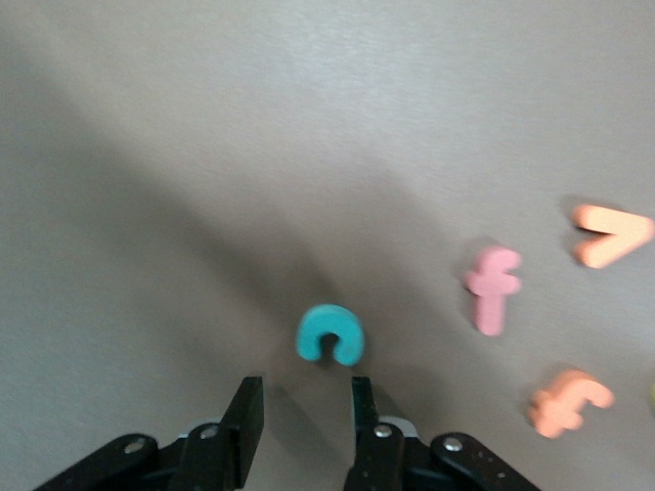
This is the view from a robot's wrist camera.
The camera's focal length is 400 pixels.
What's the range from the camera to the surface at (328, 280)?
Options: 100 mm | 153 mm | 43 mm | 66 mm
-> 153 mm
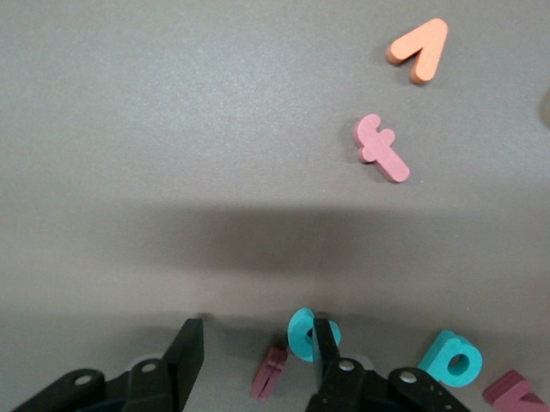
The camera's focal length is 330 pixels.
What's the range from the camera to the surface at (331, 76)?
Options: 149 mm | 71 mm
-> 149 mm
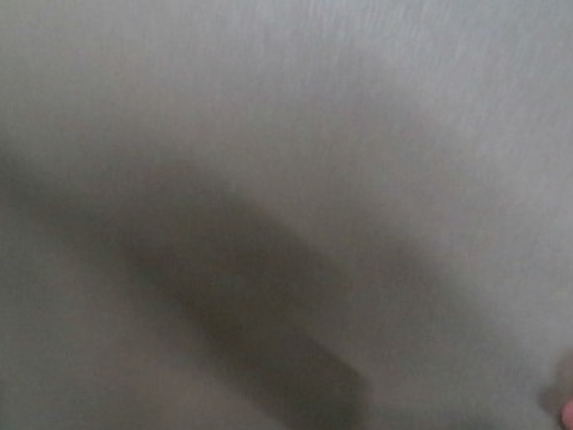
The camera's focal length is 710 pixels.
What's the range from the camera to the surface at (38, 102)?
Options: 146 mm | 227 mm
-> 146 mm
